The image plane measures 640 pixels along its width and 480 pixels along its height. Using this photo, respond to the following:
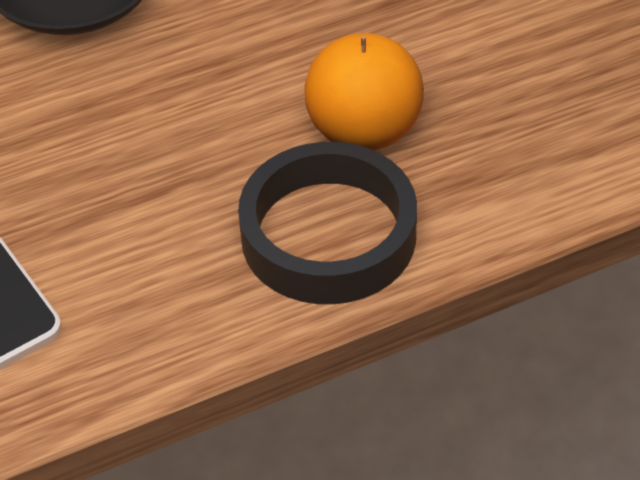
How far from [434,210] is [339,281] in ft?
0.276

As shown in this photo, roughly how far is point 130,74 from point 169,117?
45 millimetres

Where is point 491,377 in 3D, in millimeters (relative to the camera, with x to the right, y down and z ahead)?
(209, 168, 1850)

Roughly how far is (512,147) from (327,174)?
0.354 ft

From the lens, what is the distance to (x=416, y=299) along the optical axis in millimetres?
790

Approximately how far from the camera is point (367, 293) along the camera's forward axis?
0.789 metres

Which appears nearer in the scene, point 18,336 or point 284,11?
point 18,336

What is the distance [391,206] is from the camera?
826 millimetres

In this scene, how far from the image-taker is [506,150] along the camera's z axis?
2.811 feet

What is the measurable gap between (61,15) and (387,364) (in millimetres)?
1005

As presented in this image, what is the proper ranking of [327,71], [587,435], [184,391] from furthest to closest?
[587,435] → [327,71] → [184,391]

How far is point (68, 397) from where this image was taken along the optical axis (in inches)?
29.76

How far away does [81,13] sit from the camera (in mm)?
937

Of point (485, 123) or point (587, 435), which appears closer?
point (485, 123)

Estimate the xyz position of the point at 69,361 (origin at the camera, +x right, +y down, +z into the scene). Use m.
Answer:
(-0.127, 0.062, 0.770)

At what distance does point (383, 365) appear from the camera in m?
1.866

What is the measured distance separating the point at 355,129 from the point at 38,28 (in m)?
0.212

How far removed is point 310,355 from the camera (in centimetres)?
77.0

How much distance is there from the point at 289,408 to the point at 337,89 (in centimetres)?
105.2

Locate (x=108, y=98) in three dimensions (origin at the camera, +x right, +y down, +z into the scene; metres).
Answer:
(-0.125, -0.083, 0.894)

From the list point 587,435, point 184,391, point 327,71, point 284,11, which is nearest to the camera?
point 184,391

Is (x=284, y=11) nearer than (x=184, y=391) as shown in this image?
No

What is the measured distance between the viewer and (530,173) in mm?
845
